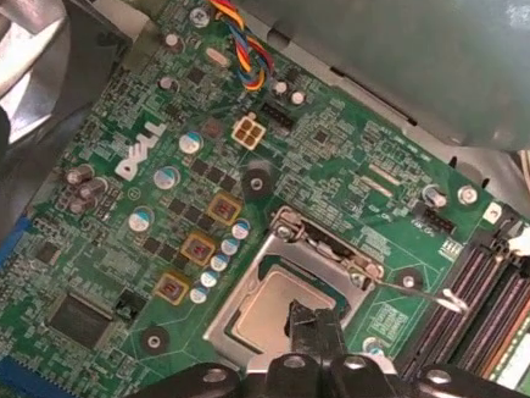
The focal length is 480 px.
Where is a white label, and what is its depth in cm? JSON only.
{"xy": [138, 151], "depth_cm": 19.4}
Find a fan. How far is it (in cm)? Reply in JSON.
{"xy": [46, 54], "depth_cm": 12.6}
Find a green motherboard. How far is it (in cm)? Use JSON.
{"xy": [113, 294], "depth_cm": 19.4}
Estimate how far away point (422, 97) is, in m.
0.170
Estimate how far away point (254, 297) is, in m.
0.191
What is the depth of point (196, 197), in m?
0.196
